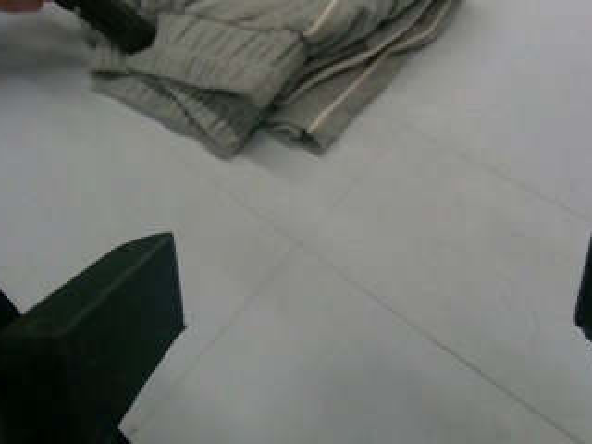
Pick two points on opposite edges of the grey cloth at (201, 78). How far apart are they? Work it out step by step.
Physical span ~ 19.0 cm
Edge pixels: (93, 78), (391, 78)
Span in the image = 391 - 93 = 298 px
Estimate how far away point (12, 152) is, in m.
0.245
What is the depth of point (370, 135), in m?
0.227
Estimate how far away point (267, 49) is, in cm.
20.4
